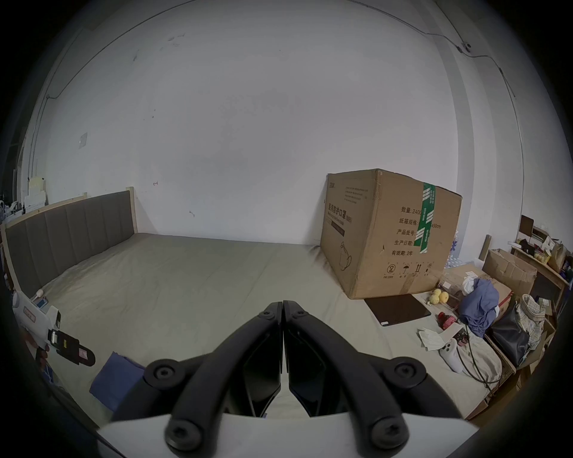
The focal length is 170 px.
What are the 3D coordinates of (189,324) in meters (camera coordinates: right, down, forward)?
(-0.294, 0.287, 0.404)

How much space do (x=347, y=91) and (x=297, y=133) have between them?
509 mm

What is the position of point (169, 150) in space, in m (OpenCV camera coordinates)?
(-0.851, -0.570, 0.949)

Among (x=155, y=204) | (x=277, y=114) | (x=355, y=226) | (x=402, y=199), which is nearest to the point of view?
(x=402, y=199)

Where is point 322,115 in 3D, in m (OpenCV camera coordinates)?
(0.235, -0.752, 0.942)

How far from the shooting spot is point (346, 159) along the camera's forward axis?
103.3cm

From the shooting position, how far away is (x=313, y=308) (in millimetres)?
551

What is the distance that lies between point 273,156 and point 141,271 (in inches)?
39.14

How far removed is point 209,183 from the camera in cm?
104.2

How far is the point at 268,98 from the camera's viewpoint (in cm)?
89.6

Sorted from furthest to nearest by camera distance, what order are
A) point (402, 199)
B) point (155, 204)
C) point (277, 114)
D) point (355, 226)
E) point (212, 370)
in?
point (155, 204) > point (277, 114) > point (355, 226) > point (402, 199) > point (212, 370)

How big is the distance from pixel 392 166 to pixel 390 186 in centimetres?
77.7

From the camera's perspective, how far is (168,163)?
97.7 centimetres

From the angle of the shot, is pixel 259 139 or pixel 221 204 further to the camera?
pixel 221 204

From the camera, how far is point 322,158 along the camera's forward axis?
1.030 metres

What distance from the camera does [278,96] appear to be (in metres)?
0.894

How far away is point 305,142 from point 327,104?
0.327 meters

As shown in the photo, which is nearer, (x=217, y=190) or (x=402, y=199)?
(x=402, y=199)

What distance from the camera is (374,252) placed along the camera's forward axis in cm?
55.6

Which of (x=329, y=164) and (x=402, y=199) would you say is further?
(x=329, y=164)

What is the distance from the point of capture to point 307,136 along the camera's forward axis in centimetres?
98.5

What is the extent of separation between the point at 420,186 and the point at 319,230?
74.6 centimetres

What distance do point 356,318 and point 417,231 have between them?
407 millimetres
